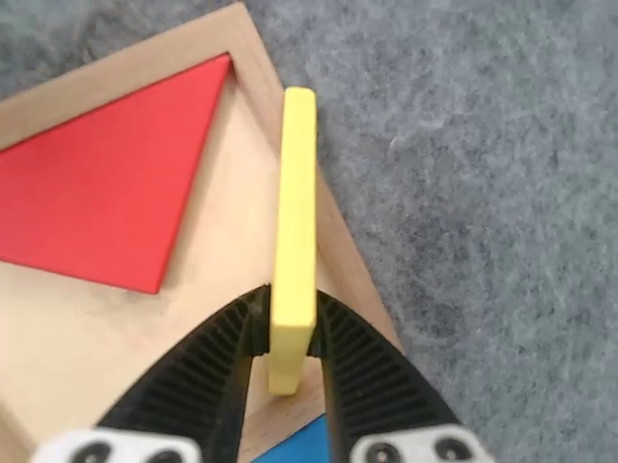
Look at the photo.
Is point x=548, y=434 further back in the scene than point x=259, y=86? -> yes
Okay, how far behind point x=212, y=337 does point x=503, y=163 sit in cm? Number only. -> 6.4
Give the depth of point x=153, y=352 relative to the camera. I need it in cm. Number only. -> 13.5
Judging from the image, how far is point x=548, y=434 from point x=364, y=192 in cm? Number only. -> 14.3
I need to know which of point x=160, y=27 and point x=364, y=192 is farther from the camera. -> point x=364, y=192
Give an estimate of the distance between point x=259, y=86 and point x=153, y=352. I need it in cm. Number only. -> 8.7
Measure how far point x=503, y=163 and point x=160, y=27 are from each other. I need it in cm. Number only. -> 12.7
